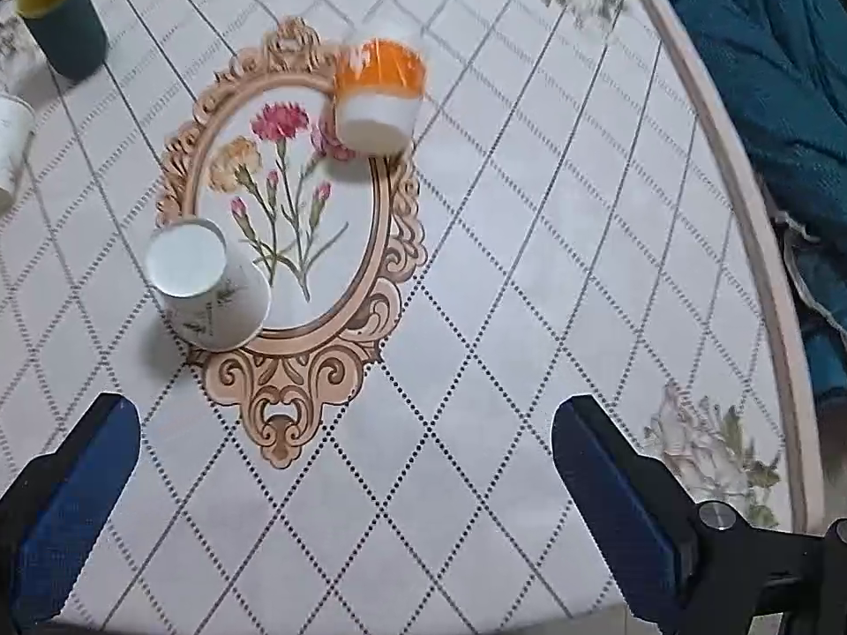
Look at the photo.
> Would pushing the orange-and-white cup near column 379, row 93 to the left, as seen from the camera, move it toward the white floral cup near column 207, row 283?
Yes.
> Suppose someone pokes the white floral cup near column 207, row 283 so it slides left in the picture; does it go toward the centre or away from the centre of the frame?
Away from the centre.
